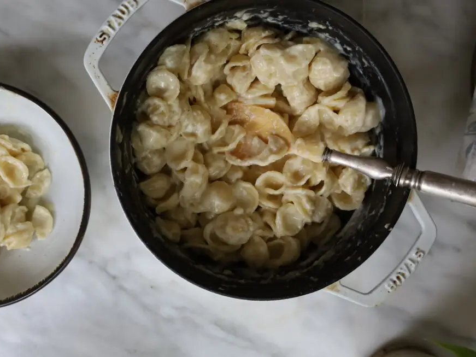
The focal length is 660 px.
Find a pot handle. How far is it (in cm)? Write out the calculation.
Location: (400, 268)
Opposite edges: (358, 304), (432, 220)
Size in the image = sqrt((432 - 358)**2 + (304 - 220)**2) = 112 px
Actual size ~ 8.5 cm
Depth = focal length * actual size / size in the image = 660 * 8.5 / 112 = 50.1 cm
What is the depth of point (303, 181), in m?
0.492
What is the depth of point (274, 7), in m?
0.468
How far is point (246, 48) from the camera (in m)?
0.487
